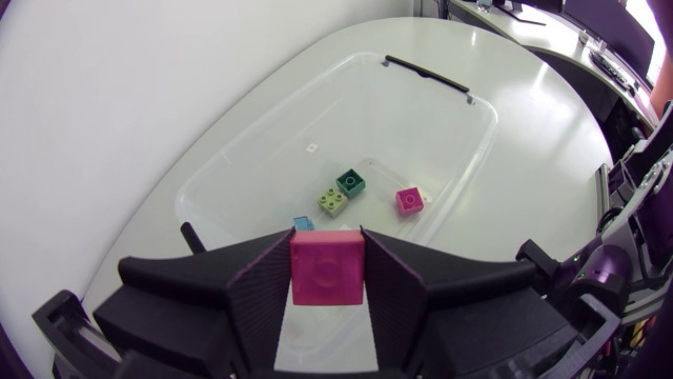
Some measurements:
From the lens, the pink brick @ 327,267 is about 9.2 centimeters away.
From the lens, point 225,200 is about 22.7 centimeters away.
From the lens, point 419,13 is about 74.8 centimeters away.
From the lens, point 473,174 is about 16.3 centimeters away.
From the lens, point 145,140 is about 39.2 centimeters away.
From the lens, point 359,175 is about 38.1 centimeters away.
